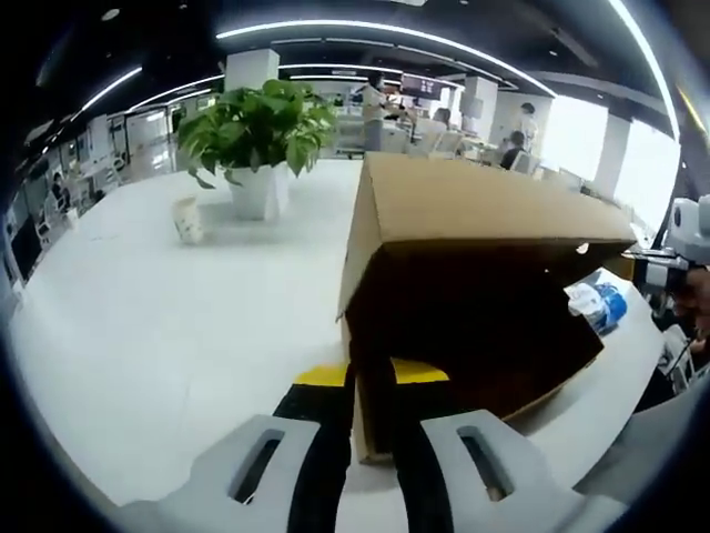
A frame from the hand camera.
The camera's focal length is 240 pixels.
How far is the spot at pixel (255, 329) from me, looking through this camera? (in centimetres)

Roughly 27 centimetres.

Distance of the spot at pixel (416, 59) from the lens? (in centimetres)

426 centimetres, roughly.

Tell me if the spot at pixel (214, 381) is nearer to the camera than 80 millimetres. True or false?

false

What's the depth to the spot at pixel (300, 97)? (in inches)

Its depth is about 15 inches.

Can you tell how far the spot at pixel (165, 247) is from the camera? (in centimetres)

Somewhere near 38 centimetres.

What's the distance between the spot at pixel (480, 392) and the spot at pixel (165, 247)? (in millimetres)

I'd say 612 millimetres.

